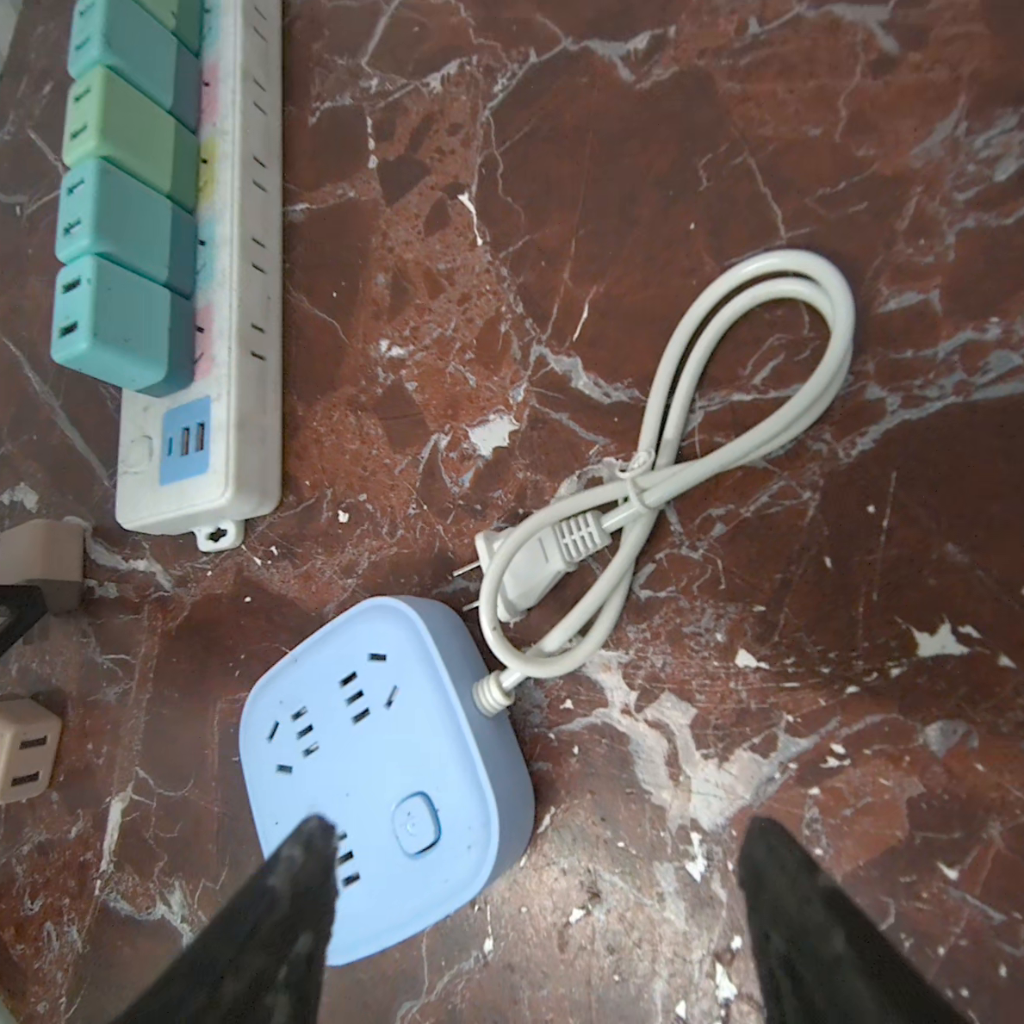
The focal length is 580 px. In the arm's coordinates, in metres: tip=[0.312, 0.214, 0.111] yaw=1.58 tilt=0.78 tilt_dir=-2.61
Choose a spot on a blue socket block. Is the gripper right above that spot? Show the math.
Blue socket block: at (124, 332)
Going straight down, the gripper lands at: (668, 737)
Gap right in the picture: about -0.199 m
Gap up in the picture: about 0.145 m
Picture right, in the arm's axes = (cos(yaw), sin(yaw)) = (cos(1.58), sin(1.58)) = (-0.009, 1.000)
Picture up, in the arm's axes = (-sin(yaw), cos(yaw)) = (-1.000, -0.009)
Move = gap right * picture right + gap up * picture up = -0.199 * (-0.009, 1.000) + 0.145 * (-1.000, -0.009) = (-0.143, -0.200) m
New position = tip + move = (0.312, 0.214) + (-0.143, -0.200) = (0.169, 0.014) m
Distance to move = sqrt((-0.143)^2 + (-0.200)^2) = 0.246 m
Lined up (within 0.02 m)? 0.246 >= 0.02, so no
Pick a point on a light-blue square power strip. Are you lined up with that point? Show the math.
Light-blue square power strip: at (371, 746)
Going straight down, the gripper lands at: (668, 737)
Gap right in the picture: about -0.094 m
Gap up in the picture: about -0.004 m
Picture right, in the arm's axes = (cos(yaw), sin(yaw)) = (cos(1.58), sin(1.58)) = (-0.009, 1.000)
Picture up, in the arm's axes = (-sin(yaw), cos(yaw)) = (-1.000, -0.009)
Move = gap right * picture right + gap up * picture up = -0.094 * (-0.009, 1.000) + (-0.004) * (-1.000, -0.009) = (0.005, -0.094) m
New position = tip + move = (0.312, 0.214) + (0.005, -0.094) = (0.317, 0.120) m
Distance to move = sqrt(0.005^2 + (-0.094)^2) = 0.094 m
Lined up (within 0.02 m)? 0.094 >= 0.02, so no
